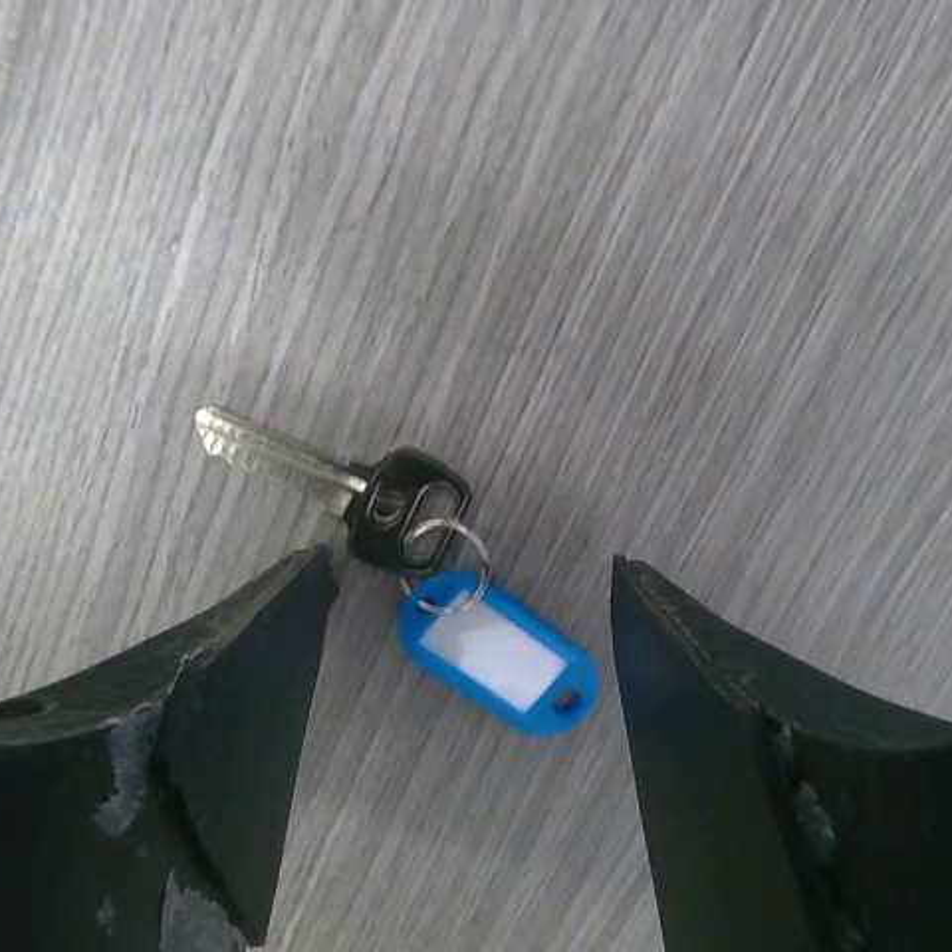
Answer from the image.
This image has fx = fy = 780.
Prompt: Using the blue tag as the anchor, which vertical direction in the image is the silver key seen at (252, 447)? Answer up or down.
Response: up

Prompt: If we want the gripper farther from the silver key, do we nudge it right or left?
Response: right

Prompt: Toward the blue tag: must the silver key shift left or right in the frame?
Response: right

